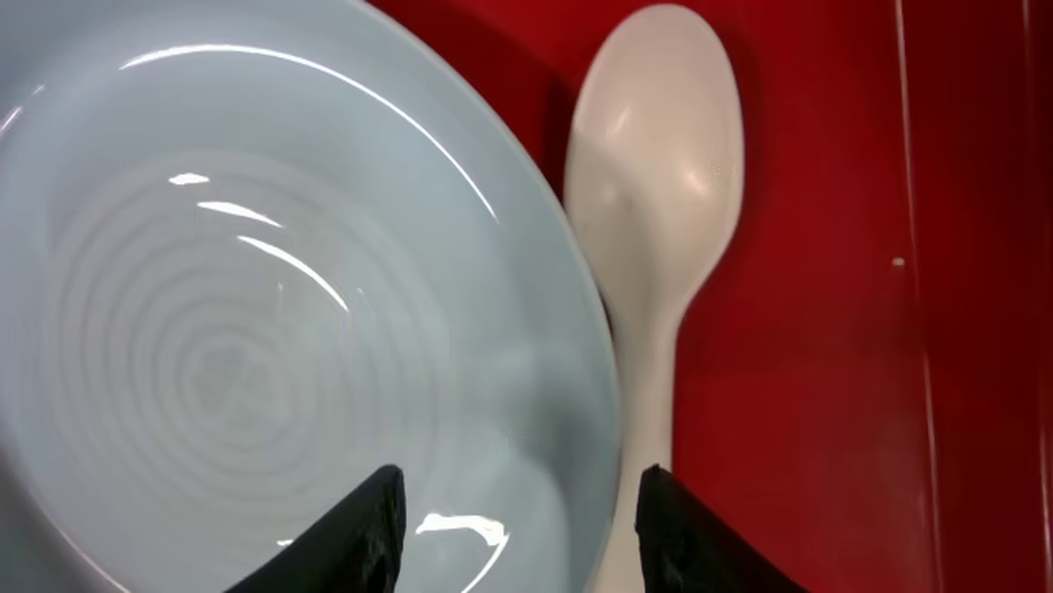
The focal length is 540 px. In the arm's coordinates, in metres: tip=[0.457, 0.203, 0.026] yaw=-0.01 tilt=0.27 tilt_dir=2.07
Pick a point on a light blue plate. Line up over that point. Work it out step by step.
Light blue plate: pixel (301, 312)
Going straight down, the gripper lands at: (538, 423)
Offset right in the image ~ -0.057 m
Offset up in the image ~ 0.023 m
Image right, in the arm's axes = (cos(yaw), sin(yaw)) = (cos(-0.01), sin(-0.01)) = (1.000, -0.010)
Image up, in the arm's axes = (-sin(yaw), cos(yaw)) = (0.010, 1.000)
Move = offset right * image right + offset up * image up = -0.057 * (1.000, -0.010) + 0.023 * (0.010, 1.000) = (-0.057, 0.024) m
Goal = tip + move = (0.457, 0.203) + (-0.057, 0.024) = (0.400, 0.227) m
Distance to move = sqrt((-0.057)**2 + 0.024**2) = 0.062 m
Already lined up (within 0.02 m)? 0.062 >= 0.02, so no
